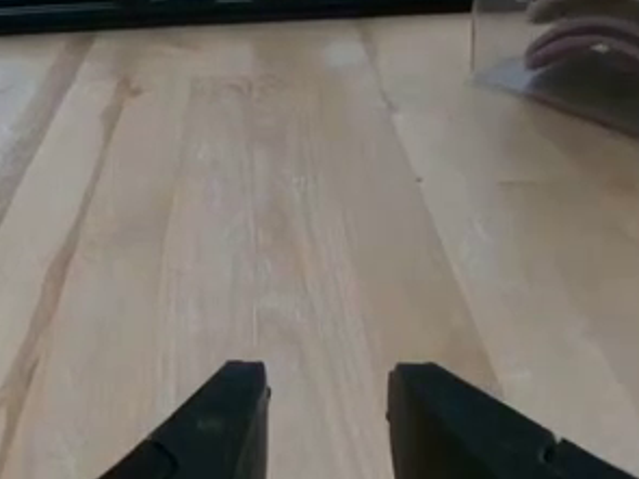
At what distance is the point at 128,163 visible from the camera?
1.382ft

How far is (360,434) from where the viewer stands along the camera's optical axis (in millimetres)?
252

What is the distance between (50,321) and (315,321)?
0.116 meters

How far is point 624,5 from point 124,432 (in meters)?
0.344

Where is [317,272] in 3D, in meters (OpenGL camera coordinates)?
(-0.002, -0.016, -0.333)

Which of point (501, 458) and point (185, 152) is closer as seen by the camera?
point (501, 458)

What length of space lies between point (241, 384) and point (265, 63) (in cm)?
49.7

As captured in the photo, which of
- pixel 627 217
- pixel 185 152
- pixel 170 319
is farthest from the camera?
pixel 185 152

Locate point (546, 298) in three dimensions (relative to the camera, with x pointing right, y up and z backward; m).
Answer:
(0.099, -0.026, -0.318)

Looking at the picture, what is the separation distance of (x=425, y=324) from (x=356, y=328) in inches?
1.17

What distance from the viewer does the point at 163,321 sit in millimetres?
301

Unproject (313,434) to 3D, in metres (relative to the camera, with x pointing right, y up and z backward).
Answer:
(-0.003, -0.070, -0.251)

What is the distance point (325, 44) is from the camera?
1.952 feet

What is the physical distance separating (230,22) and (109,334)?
1.398 ft

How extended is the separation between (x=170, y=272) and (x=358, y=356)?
0.338ft

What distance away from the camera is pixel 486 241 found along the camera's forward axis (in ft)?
1.165

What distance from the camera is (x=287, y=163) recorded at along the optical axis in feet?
1.384

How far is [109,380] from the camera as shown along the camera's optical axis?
0.271 m

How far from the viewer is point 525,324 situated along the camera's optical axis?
0.997ft

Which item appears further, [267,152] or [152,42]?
[152,42]

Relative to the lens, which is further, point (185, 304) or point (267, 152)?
point (267, 152)

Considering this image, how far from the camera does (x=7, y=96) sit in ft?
1.671

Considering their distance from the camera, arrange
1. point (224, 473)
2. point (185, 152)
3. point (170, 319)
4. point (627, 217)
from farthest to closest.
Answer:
point (185, 152)
point (627, 217)
point (170, 319)
point (224, 473)
